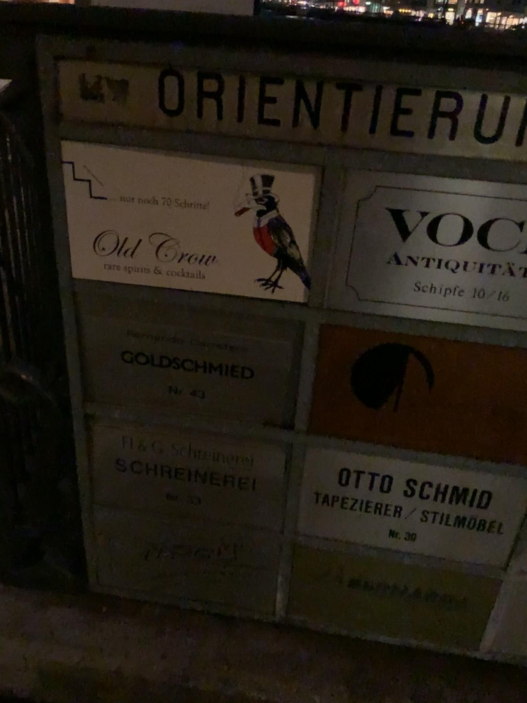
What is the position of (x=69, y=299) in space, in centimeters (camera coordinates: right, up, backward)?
(-27, 7, -85)

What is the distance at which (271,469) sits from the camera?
0.95 metres

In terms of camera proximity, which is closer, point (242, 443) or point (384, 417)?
point (384, 417)

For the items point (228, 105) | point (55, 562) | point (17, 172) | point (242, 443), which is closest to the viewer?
point (228, 105)

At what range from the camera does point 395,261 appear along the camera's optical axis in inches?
29.8

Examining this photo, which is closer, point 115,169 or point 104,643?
point 115,169

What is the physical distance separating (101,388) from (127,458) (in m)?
0.13

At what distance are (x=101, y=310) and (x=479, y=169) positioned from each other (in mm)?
523

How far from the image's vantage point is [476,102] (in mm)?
660

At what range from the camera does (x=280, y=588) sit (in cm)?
106

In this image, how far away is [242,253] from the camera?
2.59 feet

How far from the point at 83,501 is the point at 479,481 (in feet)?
2.11

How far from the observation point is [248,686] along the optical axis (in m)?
1.07

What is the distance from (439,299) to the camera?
771mm

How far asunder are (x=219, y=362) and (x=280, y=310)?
0.41 ft

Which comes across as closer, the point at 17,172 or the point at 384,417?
the point at 384,417

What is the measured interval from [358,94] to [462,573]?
0.74m

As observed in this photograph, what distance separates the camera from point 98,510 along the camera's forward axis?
3.45 feet

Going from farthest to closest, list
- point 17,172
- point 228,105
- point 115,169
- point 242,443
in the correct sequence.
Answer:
point 17,172, point 242,443, point 115,169, point 228,105

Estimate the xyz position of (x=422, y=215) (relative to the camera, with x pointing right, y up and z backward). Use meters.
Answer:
(0.19, 0.16, -0.73)

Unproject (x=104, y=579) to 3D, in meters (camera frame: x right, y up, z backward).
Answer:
(-0.29, -0.42, -1.12)

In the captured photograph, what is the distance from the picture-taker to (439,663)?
111 cm

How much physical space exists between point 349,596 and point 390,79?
0.81 metres
